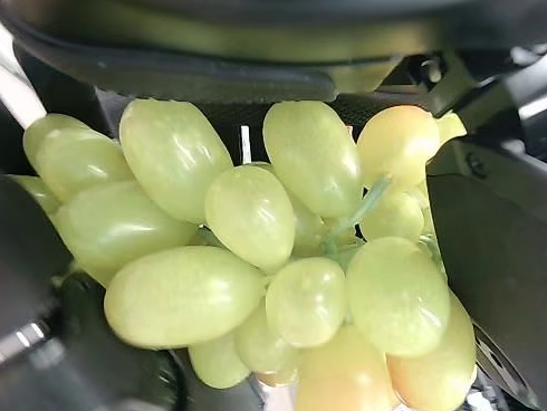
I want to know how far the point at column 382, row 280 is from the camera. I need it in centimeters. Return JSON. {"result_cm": 8.9}
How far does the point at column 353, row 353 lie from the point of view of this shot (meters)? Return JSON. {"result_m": 0.093}
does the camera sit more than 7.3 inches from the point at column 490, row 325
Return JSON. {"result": false}
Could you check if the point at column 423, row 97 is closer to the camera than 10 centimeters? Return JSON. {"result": true}
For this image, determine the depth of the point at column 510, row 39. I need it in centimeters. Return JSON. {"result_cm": 5.8}
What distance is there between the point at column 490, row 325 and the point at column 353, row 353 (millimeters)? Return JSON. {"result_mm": 37}
